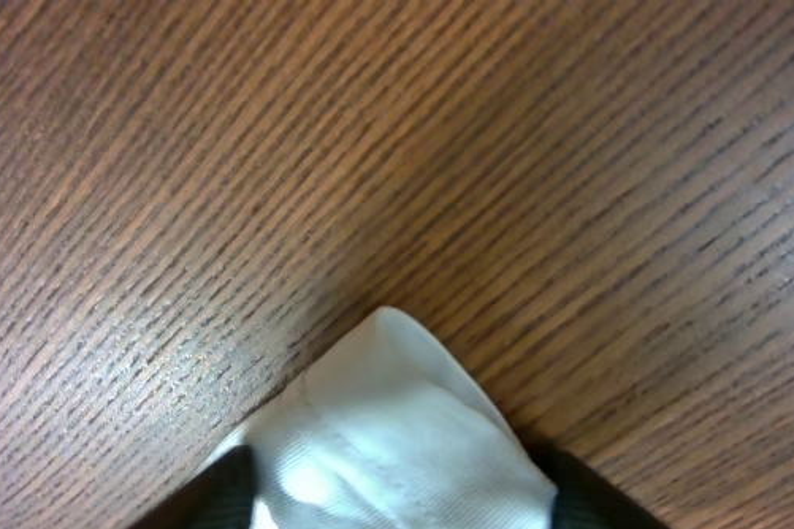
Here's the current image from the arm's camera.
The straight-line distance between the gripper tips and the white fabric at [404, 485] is 5 mm.
